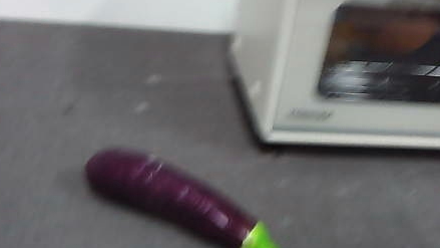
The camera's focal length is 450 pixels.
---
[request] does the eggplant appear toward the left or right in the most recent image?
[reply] left
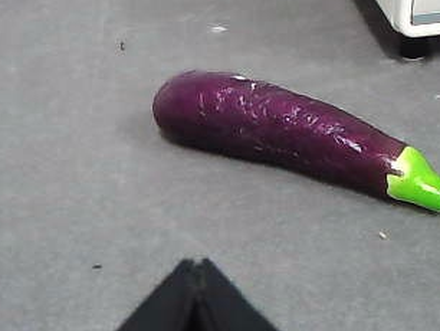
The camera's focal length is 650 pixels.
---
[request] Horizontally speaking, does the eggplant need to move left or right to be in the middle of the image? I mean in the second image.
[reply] left
